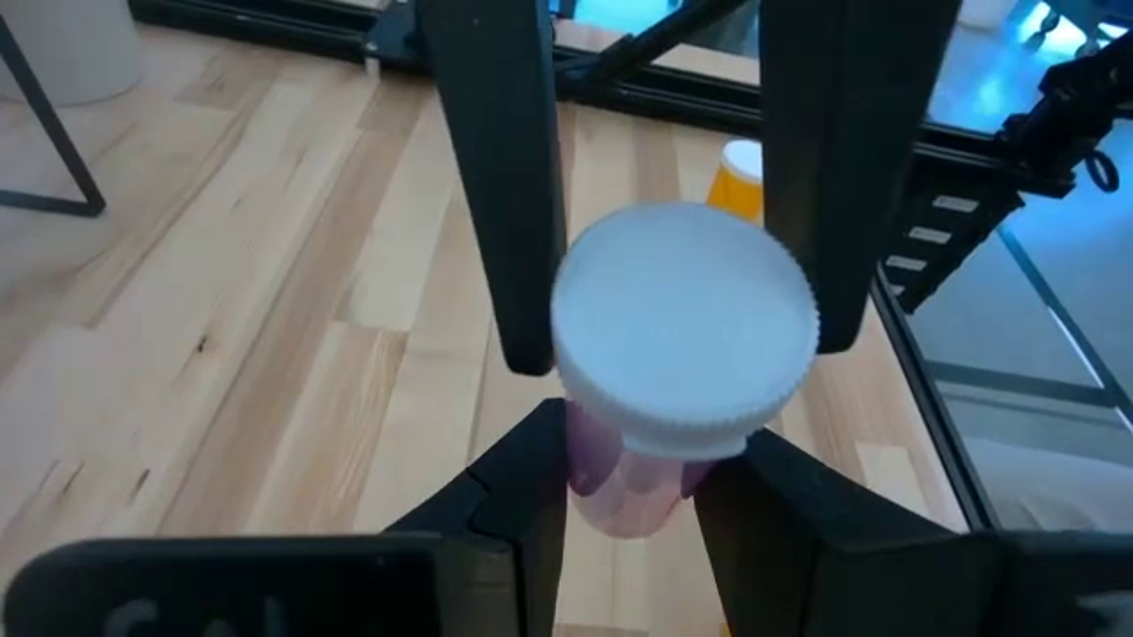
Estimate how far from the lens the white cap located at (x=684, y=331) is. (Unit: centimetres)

5.5 cm

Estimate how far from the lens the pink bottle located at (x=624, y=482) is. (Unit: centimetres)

8.2 cm

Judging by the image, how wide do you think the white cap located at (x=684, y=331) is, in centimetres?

2.6 cm

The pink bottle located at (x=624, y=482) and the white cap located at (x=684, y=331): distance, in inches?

1.4 in

